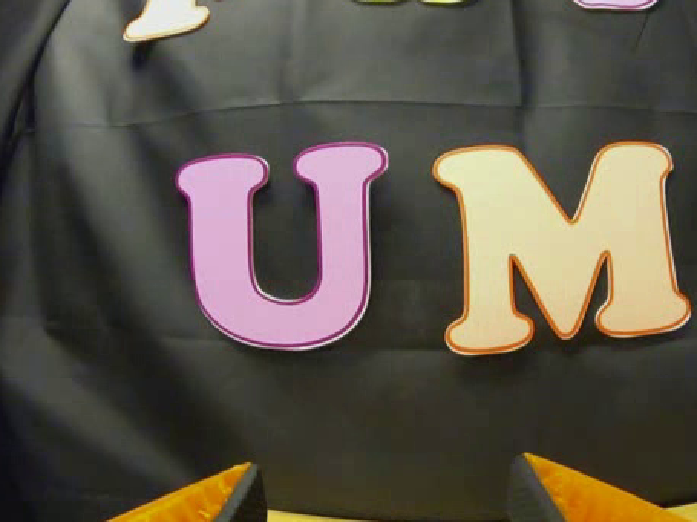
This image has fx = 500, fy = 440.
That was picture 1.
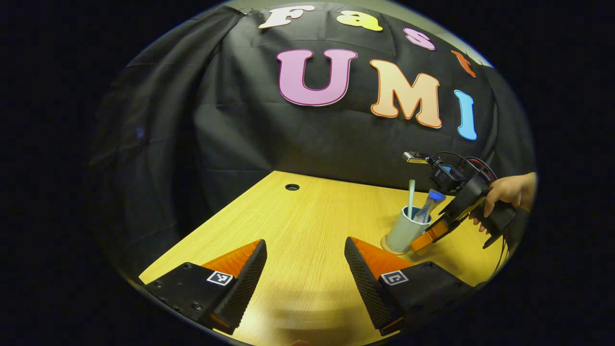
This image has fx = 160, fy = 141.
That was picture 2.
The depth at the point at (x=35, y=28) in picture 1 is 77.2 cm.
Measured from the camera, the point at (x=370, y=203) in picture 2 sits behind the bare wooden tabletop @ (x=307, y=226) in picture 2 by 13.5 cm.
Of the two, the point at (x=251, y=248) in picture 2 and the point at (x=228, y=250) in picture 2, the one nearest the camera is the point at (x=251, y=248) in picture 2.
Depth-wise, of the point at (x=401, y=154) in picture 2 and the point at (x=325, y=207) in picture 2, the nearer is the point at (x=325, y=207) in picture 2.
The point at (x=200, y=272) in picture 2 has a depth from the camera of 6.0 cm.
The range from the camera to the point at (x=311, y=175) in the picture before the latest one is 65.5 cm.
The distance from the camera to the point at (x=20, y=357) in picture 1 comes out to 68.1 cm.
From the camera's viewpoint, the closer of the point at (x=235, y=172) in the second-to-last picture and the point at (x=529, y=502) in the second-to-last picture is the point at (x=529, y=502) in the second-to-last picture.
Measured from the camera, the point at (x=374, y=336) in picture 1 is 65.1 cm away.
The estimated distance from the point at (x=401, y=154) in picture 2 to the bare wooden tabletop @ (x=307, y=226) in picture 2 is 51.1 cm.
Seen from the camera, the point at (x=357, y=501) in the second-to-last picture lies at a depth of 67.2 cm.
